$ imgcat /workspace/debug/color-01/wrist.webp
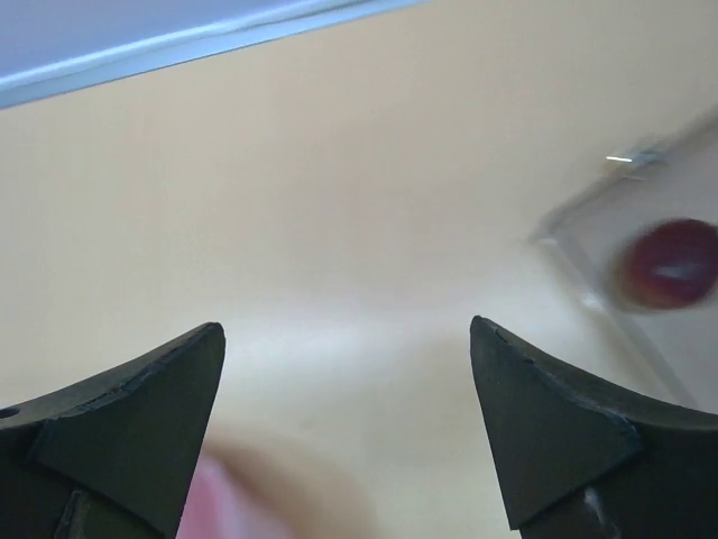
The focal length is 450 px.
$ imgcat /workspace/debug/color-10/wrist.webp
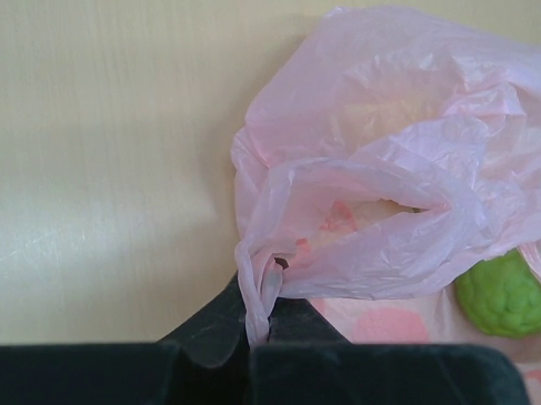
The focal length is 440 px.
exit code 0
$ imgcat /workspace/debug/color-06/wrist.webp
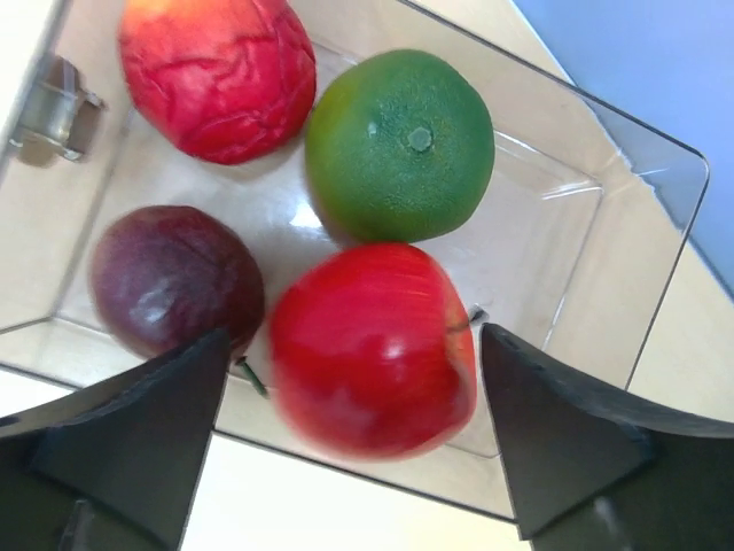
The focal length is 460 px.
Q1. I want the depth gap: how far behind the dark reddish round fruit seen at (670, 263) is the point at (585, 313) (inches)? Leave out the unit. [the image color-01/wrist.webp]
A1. 2.3

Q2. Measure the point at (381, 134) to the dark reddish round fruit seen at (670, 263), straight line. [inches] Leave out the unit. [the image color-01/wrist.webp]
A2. 9.3

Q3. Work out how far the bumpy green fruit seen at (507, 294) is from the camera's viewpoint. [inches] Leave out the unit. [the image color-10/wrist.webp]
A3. 11.0

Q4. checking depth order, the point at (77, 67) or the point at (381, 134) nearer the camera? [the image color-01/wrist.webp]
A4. point at (381, 134)

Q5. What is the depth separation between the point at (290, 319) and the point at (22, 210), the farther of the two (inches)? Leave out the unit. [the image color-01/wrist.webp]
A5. 3.9

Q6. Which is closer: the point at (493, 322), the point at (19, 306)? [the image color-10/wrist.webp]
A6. point at (19, 306)

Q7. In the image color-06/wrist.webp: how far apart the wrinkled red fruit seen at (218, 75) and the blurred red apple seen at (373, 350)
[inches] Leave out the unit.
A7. 3.7

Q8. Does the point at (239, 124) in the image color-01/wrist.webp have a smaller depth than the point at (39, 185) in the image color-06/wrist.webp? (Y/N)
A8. N.

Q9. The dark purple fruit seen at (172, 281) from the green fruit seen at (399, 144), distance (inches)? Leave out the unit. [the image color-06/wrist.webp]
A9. 3.4

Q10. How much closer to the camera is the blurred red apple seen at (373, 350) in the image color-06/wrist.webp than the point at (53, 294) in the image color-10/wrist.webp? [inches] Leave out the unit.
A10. 4.6

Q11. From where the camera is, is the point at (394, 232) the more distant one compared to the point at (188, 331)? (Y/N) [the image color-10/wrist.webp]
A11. Y.

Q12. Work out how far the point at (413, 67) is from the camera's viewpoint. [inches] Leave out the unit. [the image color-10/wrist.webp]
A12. 8.8

